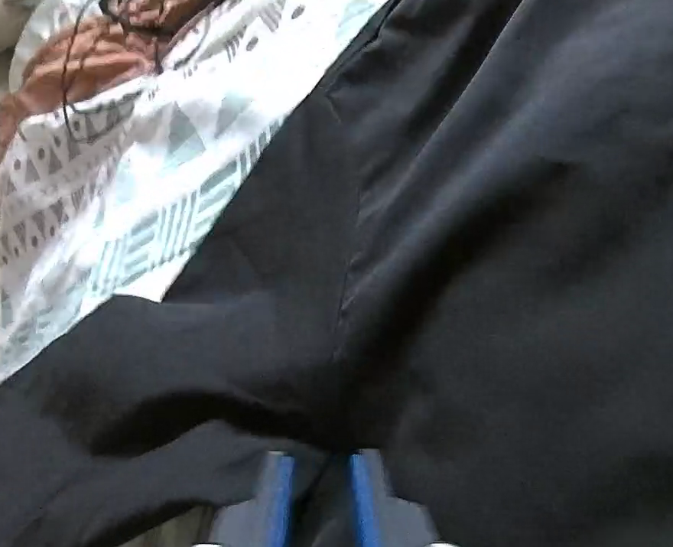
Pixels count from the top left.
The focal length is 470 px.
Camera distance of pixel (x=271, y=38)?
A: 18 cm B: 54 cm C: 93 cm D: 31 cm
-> D
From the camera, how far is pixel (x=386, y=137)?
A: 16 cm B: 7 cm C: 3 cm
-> A
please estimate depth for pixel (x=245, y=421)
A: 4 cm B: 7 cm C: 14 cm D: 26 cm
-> C
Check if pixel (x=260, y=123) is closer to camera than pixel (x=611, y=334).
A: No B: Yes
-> A
